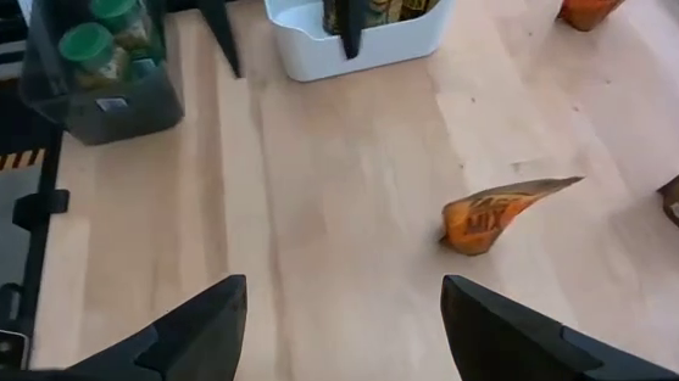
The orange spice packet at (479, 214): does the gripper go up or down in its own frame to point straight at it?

down

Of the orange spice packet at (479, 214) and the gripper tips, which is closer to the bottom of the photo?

the gripper tips

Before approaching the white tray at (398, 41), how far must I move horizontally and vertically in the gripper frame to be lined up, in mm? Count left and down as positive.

-85, -86

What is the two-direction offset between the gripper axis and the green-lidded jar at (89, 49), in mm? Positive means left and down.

202, -75

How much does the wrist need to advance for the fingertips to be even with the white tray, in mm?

359

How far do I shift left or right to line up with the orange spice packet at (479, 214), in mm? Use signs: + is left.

-119

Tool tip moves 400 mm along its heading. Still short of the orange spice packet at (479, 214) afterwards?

no

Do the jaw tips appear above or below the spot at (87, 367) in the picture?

above

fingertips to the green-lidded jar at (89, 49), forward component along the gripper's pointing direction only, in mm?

282

